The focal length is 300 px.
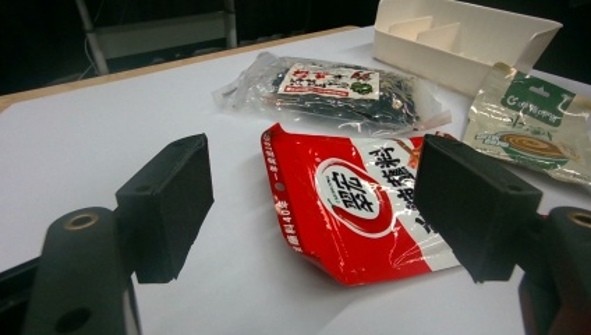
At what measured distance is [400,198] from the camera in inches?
10.00

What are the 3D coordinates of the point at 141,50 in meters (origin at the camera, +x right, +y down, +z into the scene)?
(-0.837, -0.634, 1.633)

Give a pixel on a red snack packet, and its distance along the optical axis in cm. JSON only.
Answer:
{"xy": [349, 203], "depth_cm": 24.2}

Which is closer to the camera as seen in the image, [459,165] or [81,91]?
[459,165]

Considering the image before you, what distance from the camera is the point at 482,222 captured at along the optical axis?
0.08m

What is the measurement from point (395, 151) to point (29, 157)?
342mm

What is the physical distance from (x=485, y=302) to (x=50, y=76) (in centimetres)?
223.4

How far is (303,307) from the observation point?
183mm

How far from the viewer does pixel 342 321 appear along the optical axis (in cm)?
17.8

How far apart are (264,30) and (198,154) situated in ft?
9.03

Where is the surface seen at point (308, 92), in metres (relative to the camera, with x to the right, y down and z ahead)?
(0.016, -0.090, 0.362)

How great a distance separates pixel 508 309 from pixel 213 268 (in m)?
0.19

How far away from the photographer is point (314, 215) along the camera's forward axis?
21.5 centimetres

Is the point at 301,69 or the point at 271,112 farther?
the point at 301,69

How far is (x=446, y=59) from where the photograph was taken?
42.9 cm

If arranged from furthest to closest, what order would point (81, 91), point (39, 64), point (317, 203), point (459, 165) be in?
point (39, 64), point (81, 91), point (317, 203), point (459, 165)

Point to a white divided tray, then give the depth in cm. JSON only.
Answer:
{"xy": [460, 42], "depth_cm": 52.6}

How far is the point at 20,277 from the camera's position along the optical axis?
6.1cm

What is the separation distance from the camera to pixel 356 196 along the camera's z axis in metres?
0.25
